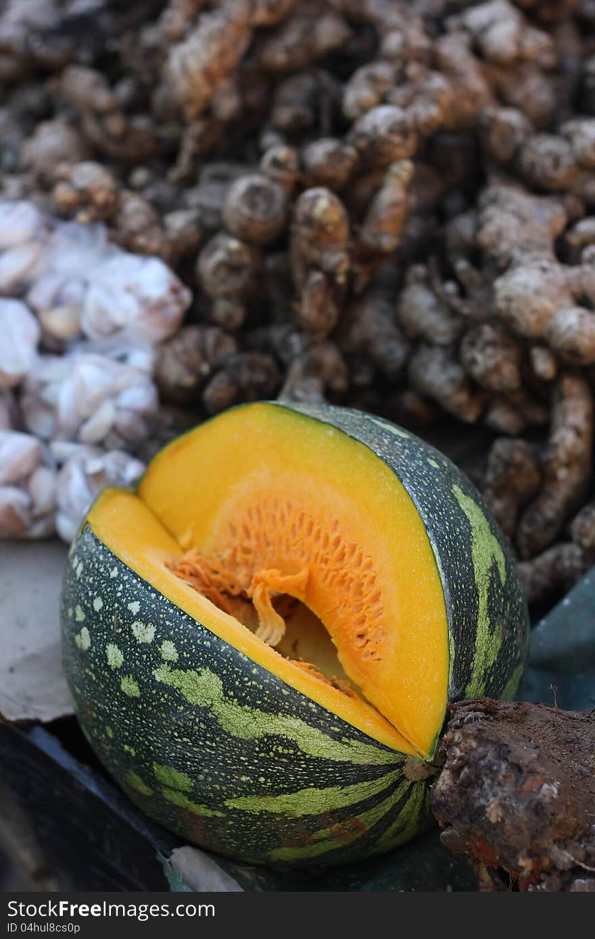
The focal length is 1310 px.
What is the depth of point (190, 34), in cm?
75.7
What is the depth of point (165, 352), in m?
0.729
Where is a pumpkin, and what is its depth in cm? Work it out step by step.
Position in the image: (288, 632)
Edges: (160, 820), (419, 440)
Span in pixels = √((419 - 160)² + (820 - 440)²) = 460 px
True span ≈ 18.5 cm
Depth = focal length · true span / span in pixels = 1310 · 18.5 / 460 = 52.7 cm
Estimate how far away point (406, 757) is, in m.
0.498
